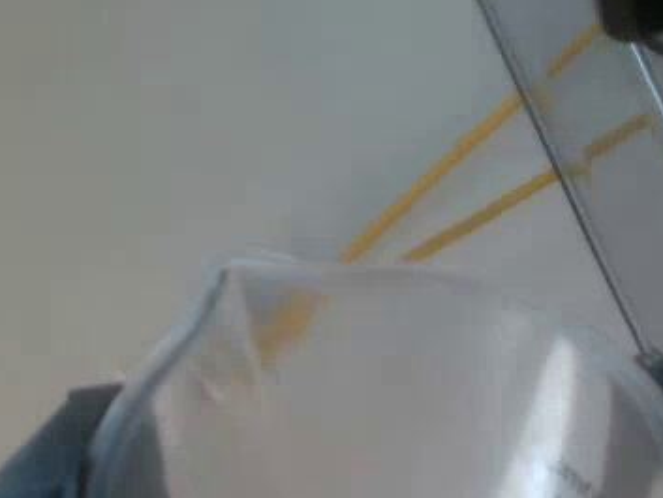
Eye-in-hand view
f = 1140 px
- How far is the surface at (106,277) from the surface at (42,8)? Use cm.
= 20.6
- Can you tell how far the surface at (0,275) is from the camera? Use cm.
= 83.1
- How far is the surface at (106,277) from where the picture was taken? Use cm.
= 84.7
